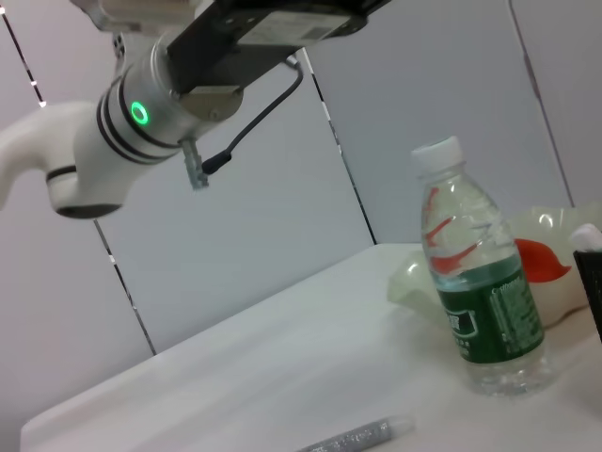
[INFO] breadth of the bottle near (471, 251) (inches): 2.3
